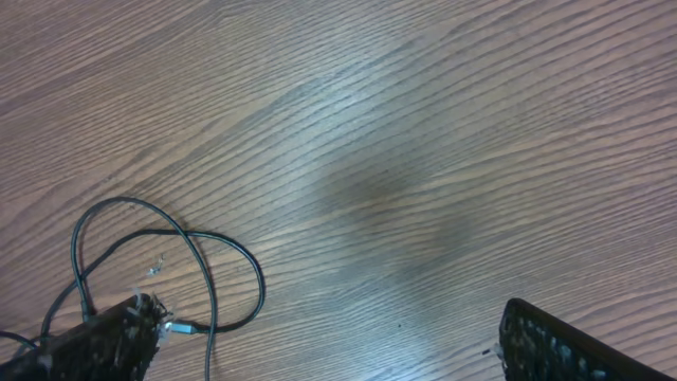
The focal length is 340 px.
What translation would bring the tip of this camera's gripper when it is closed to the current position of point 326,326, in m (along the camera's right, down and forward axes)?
(-0.009, 0.099, 0.238)

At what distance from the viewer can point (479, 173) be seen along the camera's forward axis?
30.9 cm

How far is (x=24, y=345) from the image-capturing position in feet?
1.164

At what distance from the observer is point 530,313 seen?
0.082 metres

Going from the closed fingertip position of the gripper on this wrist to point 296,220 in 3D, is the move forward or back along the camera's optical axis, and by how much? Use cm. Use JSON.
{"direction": "forward", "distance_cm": 23.0}

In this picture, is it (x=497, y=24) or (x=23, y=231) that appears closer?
(x=497, y=24)

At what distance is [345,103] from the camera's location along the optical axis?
31.1 centimetres

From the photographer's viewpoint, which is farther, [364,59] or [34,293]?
[34,293]

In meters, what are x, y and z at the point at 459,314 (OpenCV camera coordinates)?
(0.117, 0.119, 0.323)

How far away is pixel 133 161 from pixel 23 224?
138mm

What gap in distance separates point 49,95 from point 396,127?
33.6 centimetres

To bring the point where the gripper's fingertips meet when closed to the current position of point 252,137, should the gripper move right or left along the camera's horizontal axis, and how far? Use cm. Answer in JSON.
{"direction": "left", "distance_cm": 7.8}

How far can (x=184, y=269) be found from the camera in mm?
338

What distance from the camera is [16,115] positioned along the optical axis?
0.335 m

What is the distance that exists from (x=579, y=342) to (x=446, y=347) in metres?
0.293

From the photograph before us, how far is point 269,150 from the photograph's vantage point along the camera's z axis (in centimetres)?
32.1

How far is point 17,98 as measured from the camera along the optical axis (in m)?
0.334

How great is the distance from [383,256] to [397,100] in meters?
0.144

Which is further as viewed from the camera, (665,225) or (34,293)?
(34,293)

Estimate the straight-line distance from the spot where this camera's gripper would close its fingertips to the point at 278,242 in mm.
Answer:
240

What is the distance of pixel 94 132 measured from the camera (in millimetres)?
331

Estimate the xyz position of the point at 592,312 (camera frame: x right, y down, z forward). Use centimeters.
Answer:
(23.8, 11.4, 31.4)

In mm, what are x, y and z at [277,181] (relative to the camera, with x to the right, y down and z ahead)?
(-54, -7, 323)

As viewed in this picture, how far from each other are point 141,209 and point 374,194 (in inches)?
8.99

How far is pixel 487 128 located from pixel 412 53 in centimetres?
9.4
